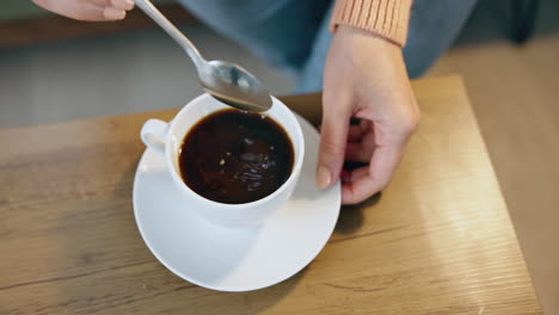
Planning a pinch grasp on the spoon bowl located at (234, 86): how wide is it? 2.6 centimeters
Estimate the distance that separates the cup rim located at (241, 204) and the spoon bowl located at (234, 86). 9.2 centimeters
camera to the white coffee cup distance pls 47.6 centimeters
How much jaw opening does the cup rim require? 8.9 centimeters
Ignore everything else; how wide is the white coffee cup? 9.0 centimeters
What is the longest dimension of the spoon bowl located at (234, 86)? 5.3 centimeters
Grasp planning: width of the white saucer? 13.0 centimeters
